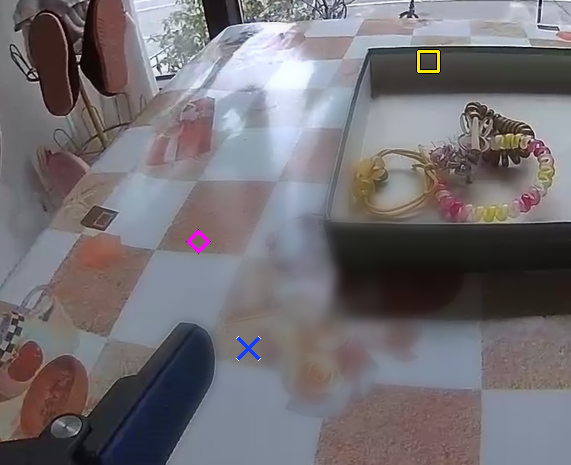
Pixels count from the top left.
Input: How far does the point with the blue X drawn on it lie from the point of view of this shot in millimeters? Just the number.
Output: 216
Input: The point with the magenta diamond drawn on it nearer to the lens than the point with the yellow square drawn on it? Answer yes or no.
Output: yes
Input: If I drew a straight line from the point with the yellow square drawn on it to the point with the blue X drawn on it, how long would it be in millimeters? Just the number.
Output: 263
